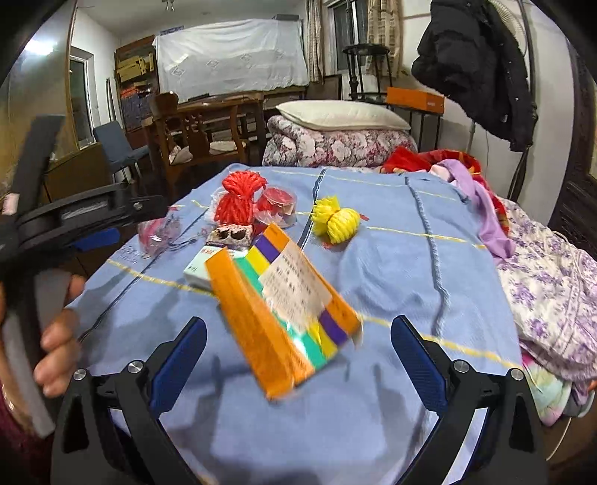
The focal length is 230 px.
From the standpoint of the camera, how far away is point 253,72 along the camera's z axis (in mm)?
2246

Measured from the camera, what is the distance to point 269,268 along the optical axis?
0.171 m

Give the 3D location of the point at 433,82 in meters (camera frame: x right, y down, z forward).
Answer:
(0.464, -0.597, 0.531)

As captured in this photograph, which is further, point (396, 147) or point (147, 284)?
point (396, 147)

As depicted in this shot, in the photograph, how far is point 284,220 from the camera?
0.882 ft

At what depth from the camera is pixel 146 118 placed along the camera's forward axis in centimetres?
110.8

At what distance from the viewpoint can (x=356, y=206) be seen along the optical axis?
0.308 metres

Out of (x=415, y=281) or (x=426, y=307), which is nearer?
(x=426, y=307)

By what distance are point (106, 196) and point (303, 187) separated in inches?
12.11

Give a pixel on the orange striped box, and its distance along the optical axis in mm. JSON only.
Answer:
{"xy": [283, 317], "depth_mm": 151}

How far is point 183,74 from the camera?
189.8cm

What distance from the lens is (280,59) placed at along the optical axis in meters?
2.233

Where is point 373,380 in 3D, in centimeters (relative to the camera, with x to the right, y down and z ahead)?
(4.8, 8.3, 12.9)

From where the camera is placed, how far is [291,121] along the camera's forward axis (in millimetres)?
1001

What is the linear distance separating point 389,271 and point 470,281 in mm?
91

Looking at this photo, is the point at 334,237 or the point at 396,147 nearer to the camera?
the point at 334,237

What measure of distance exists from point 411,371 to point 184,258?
0.243 metres

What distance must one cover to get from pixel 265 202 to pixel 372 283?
151 millimetres
